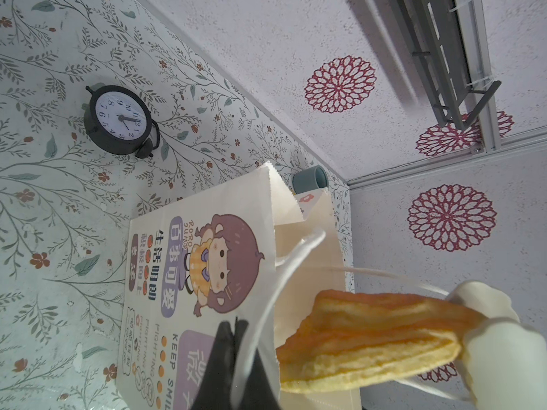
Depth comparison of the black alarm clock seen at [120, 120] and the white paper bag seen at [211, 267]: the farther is the black alarm clock.
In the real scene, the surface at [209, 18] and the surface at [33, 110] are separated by 15 inches, point to point.
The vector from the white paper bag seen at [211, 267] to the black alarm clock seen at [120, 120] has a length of 12 inches.
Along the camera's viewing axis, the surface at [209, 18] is 19 inches out.
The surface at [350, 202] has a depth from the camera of 41 inches.
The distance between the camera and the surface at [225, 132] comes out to 20 inches.
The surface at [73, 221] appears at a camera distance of 10 inches.
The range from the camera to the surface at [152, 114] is 15 inches.
